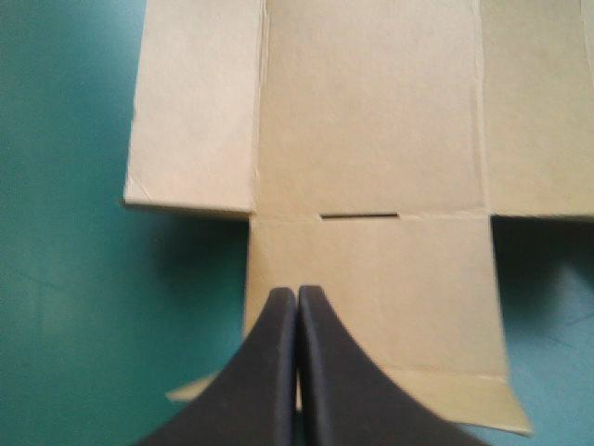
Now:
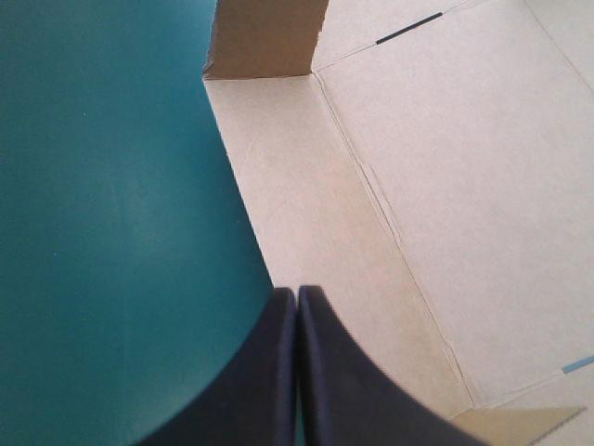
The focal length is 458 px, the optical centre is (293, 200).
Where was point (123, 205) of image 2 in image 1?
[39, 220]
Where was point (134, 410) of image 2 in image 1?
[35, 414]
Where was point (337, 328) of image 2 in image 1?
on the gripper
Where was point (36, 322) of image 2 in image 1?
out of view
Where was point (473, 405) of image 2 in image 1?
hidden
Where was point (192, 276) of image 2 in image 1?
[105, 282]
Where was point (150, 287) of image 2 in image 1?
[61, 294]
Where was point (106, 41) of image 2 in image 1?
[34, 78]
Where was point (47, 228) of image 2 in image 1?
out of view
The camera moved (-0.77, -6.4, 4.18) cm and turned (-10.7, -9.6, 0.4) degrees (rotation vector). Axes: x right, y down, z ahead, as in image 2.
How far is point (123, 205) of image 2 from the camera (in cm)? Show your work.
In image 1: (39, 220)
Lens distortion: small
Corrected for the turn = (39, 220) rotated by (10.7, 9.6, -0.4) degrees = (130, 137)
Shift in y = 137 - 205 = -68 px
Pixels from centre = 137 - 200 = -63 px
Depth = (focal length × move down - pixels from centre × move ahead) / shift = (458 × (-6.4) - (-63) × 4.18) / (-68) = (-2931.2 - (-263.34)) / (-68) = -2667.86 / (-68) = 39.2 cm
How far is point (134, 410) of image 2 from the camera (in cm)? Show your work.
In image 1: (35, 414)
Lens distortion: small
Corrected for the turn = (35, 414) rotated by (10.7, 9.6, -0.4) degrees = (142, 307)
Shift in y = 307 - 410 = -103 px
Pixels from centre = 307 - 200 = 107 px
Depth = (focal length × move down - pixels from centre × move ahead) / shift = (458 × (-6.4) - 107 × 4.18) / (-103) = (-2931.2 - 447.26) / (-103) = -3378.46 / (-103) = 32.8 cm
